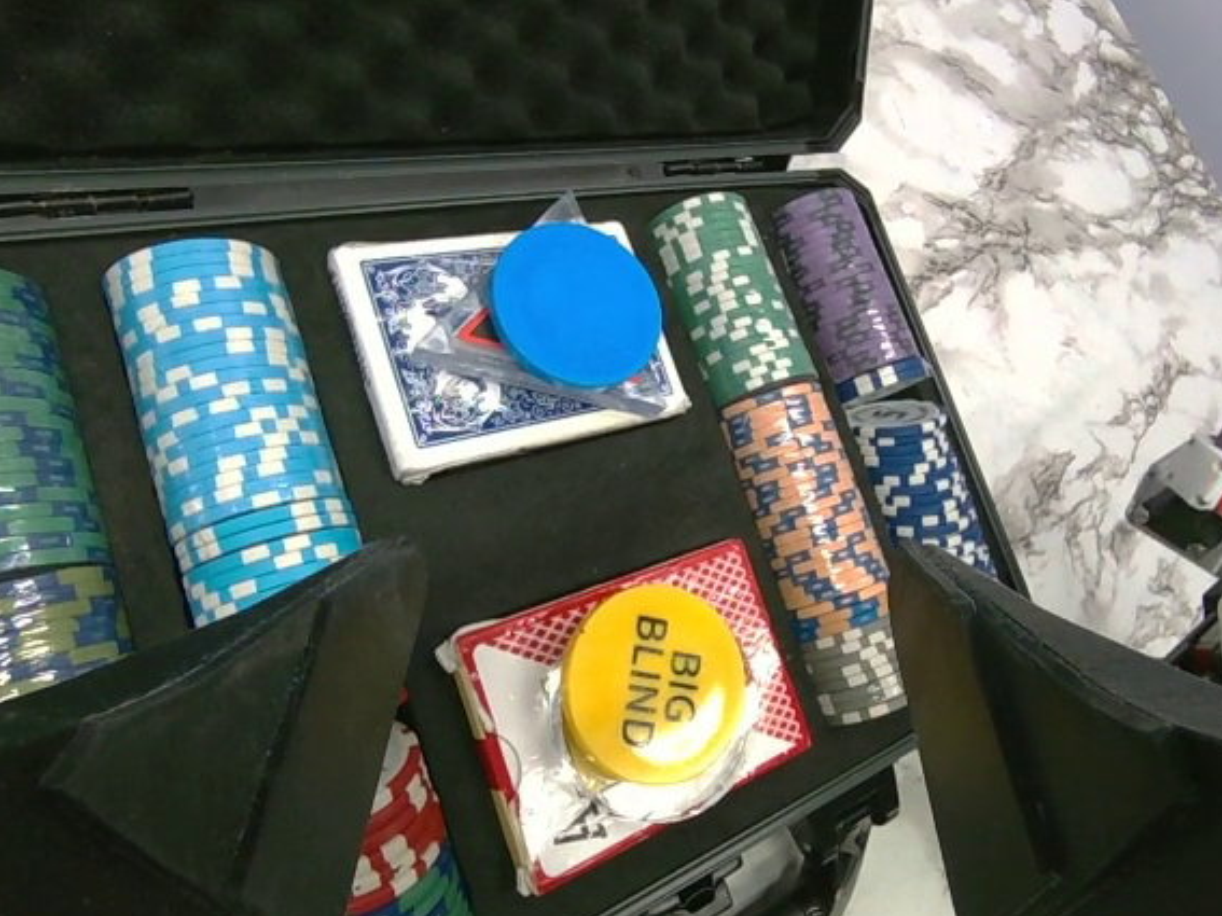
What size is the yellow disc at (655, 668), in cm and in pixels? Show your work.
Actual span ≈ 4.9 cm
Opposite edges: (655, 585), (655, 783)
Span in the image = 783 - 585 = 198 px
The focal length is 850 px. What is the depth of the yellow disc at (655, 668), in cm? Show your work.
Depth = focal length × actual span / span in the image = 850 × 4.9 / 198 = 21.0 cm
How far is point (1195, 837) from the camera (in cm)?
6.1
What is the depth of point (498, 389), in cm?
23.4
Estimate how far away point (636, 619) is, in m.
0.21
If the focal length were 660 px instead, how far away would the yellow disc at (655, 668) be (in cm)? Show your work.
Depth = focal length × actual span / span in the image = 660 × 4.9 / 198 = 16.3 cm
